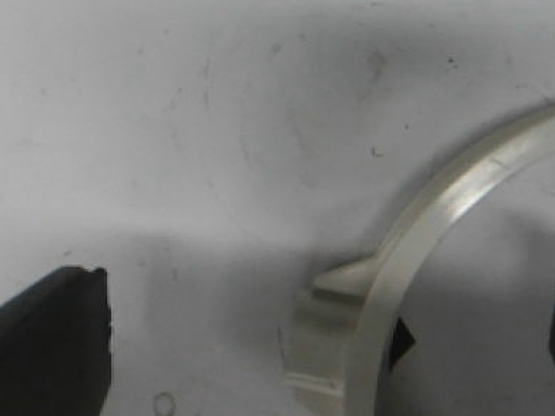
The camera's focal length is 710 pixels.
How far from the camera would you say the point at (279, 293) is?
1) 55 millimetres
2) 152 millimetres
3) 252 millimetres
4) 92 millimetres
2)
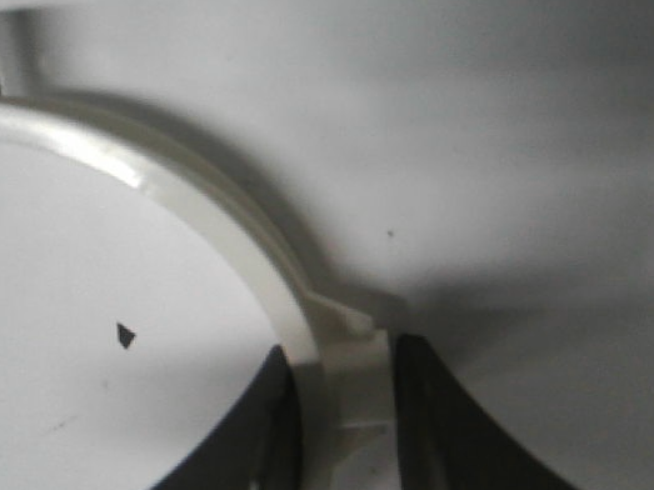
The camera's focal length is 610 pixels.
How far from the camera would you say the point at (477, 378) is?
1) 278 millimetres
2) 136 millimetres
2)
